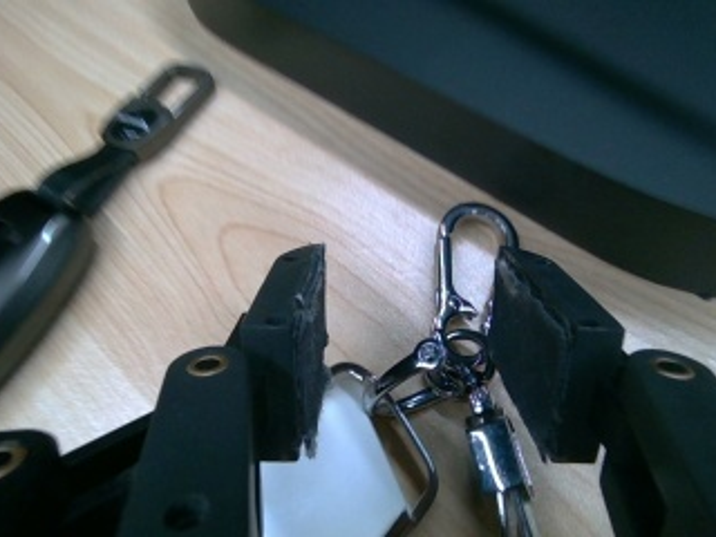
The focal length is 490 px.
As far as I can tell, the key stand at 614,180 is 104 millimeters from the camera.
Going straight from the key stand at 614,180 to the spot at pixel 110,352 covers 132 millimeters.
The spot at pixel 253,166 and the spot at pixel 560,479 are 121 millimeters apart.
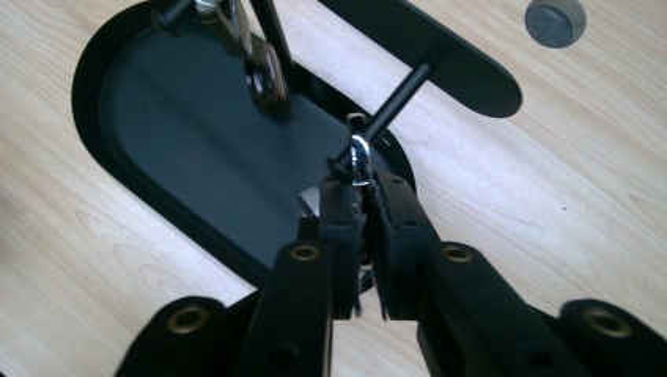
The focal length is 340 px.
As far as I can tell, the spot at pixel 318,113 is 285 millimeters from the camera.
Going straight from the spot at pixel 318,113 to the spot at pixel 445,258 covers 229 millimeters.
The spot at pixel 294,255 and the spot at pixel 136,204 are 267 millimeters apart.
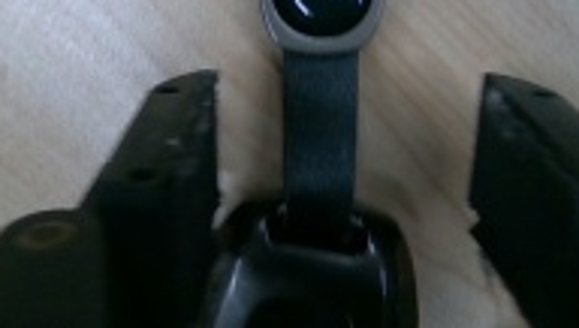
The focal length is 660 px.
As far as I can tell, the spot at pixel 113,133 is 118 millimeters from the camera.
Going straight from the spot at pixel 553,64 to the spot at pixel 43,142 covers 91 millimeters.
The spot at pixel 113,133 and the spot at pixel 167,109 are 35 millimeters apart.
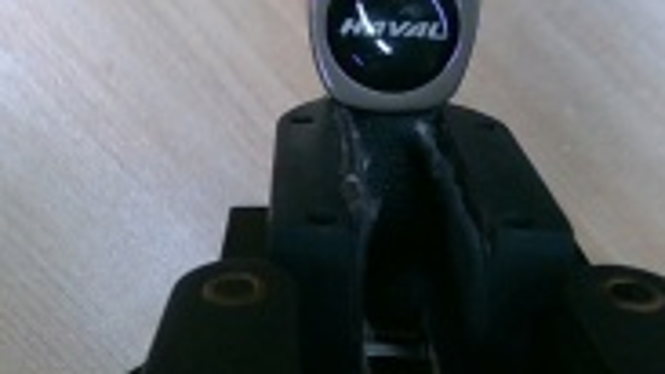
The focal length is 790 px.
As far as I can tell, the keychain at 390,23 is 87 millimeters from the camera.
Going straight from the keychain at 390,23 to the spot at pixel 5,30 covers 119 millimeters.
The spot at pixel 161,154 and the spot at pixel 328,45 are 98 millimeters apart.
